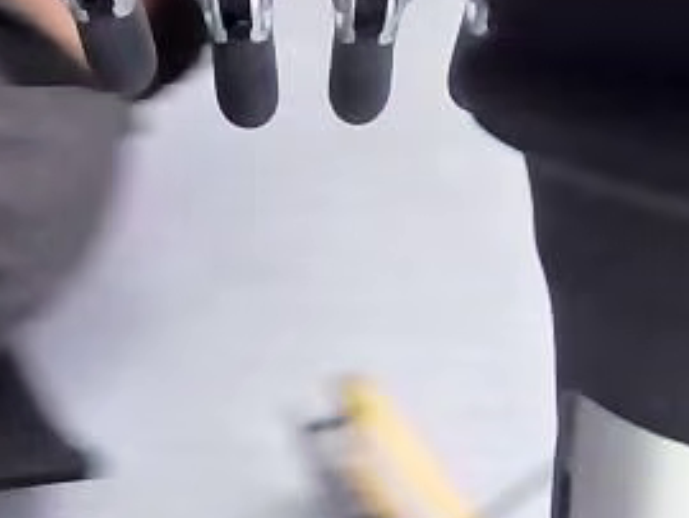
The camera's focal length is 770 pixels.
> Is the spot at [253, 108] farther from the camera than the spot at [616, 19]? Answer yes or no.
Yes.
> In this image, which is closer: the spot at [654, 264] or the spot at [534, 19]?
spot at [534, 19]
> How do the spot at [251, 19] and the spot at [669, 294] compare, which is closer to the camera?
spot at [669, 294]
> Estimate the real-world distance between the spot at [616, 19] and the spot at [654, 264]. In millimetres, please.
49
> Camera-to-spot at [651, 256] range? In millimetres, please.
122
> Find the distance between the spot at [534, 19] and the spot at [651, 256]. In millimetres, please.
51
